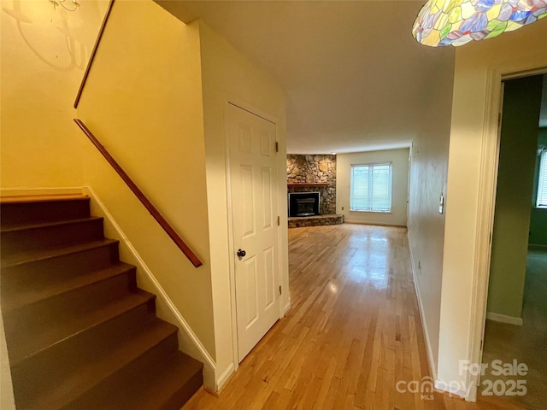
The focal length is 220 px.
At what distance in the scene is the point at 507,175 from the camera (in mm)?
2084

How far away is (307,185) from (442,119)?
5.98 metres

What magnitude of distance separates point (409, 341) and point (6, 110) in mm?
4314

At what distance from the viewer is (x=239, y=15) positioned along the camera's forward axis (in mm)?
1282

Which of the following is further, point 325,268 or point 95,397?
point 325,268

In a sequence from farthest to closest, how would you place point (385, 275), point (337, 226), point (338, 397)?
point (337, 226)
point (385, 275)
point (338, 397)

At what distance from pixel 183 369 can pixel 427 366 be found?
1.79 metres

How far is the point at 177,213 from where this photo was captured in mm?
1512

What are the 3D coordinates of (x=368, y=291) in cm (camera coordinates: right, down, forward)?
(122, 111, 282)

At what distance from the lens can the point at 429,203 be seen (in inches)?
83.3

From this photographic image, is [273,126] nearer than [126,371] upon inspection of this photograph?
No

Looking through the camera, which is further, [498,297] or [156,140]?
[498,297]

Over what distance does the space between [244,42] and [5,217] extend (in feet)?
6.90

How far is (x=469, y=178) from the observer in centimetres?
130

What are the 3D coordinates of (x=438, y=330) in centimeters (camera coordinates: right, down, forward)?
(111, 84, 148)

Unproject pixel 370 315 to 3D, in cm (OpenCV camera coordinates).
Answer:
(102, 117, 232)

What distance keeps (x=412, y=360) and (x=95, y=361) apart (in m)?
2.19

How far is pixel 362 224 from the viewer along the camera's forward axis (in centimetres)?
748

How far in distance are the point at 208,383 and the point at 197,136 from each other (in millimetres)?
1662

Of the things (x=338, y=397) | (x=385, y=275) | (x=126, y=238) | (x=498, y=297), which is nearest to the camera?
(x=338, y=397)

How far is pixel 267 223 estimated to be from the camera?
2.02 m

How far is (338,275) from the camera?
132 inches

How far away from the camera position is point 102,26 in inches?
69.4
